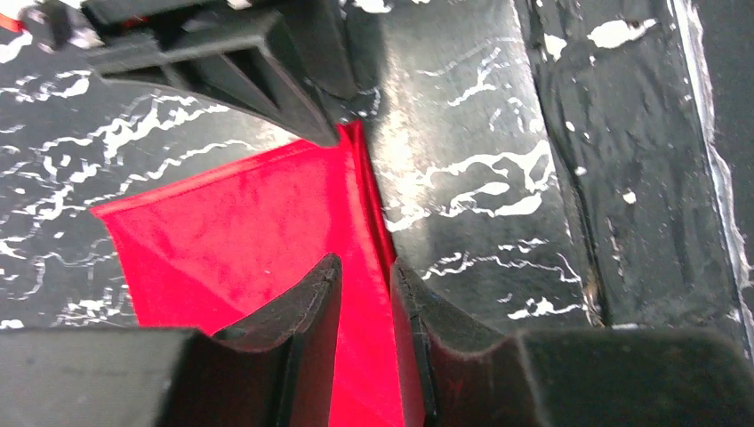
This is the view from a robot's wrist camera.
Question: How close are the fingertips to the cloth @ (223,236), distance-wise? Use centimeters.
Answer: 17.8

